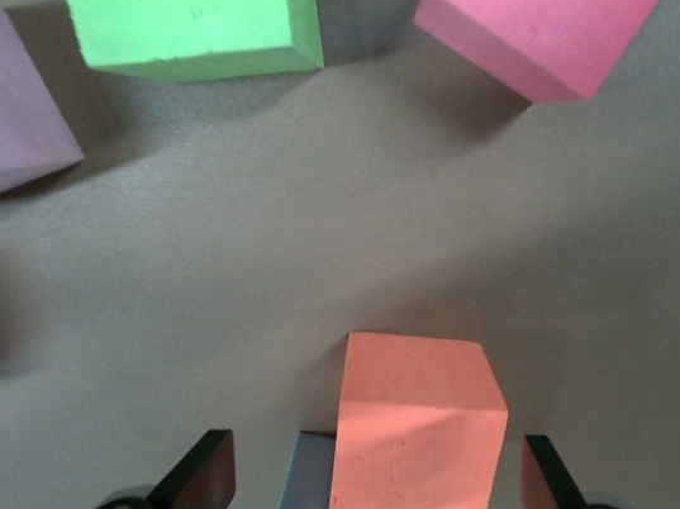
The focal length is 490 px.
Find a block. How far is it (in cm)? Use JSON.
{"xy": [423, 408], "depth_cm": 17.6}
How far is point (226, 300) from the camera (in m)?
0.22
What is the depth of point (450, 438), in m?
0.18
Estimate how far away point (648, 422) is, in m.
0.25
